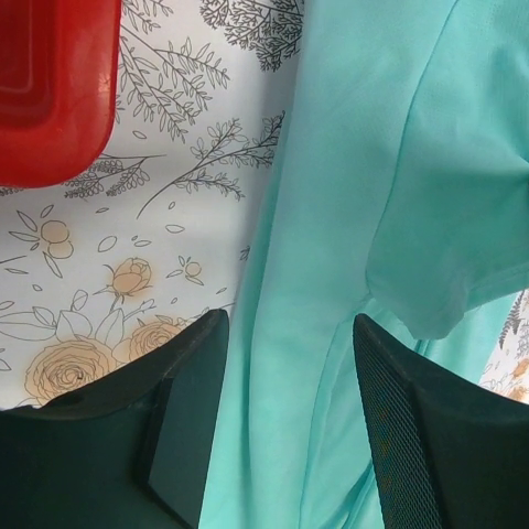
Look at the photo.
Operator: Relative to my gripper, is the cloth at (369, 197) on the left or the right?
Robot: right
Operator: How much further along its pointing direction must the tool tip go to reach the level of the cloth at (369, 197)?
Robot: 0.086m
